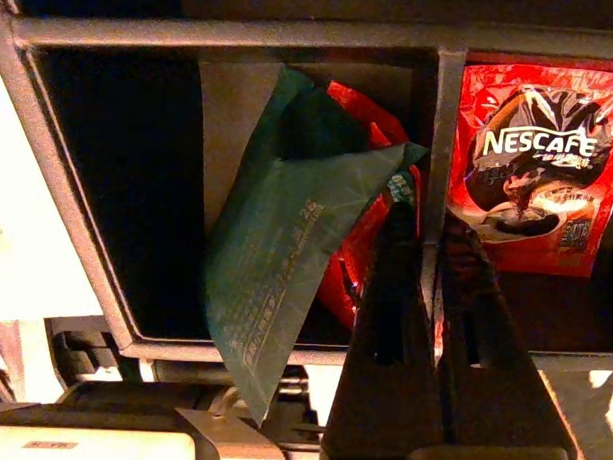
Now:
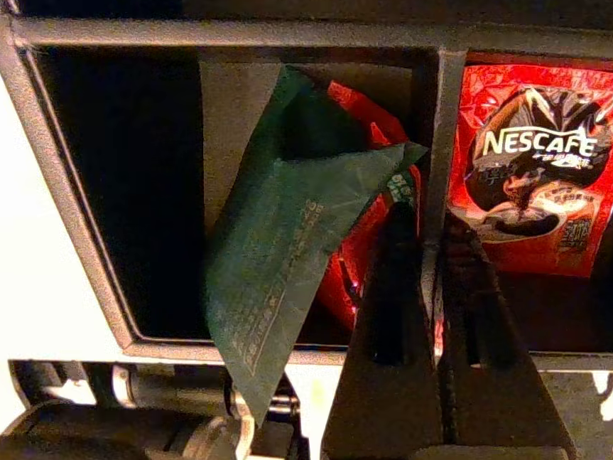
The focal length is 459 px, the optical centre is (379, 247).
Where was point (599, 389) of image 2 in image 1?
hidden
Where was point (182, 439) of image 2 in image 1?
[206, 405]
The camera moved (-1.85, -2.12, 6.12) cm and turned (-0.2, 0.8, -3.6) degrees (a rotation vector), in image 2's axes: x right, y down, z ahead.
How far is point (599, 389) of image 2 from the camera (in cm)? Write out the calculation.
Same point in image 1: hidden, so can't triangulate
Depth by eye ~ 78.2 cm
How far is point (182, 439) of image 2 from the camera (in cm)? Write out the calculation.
Same point in image 1: (206, 405)
Lens distortion: small
With the camera's turn undone = (206, 405) rotated by (0.2, -0.8, 3.6) degrees = (189, 393)
Disparity in y = 393 - 439 = -46 px
Pixels from centre = 393 - 247 = 146 px
Depth = (focal length * move down - pixels from centre * move ahead) / disparity = (459 * (-2.12) - 146 * 6.12) / (-46) = (-973.08 - 893.52) / (-46) = -1866.6 / (-46) = 40.6 cm
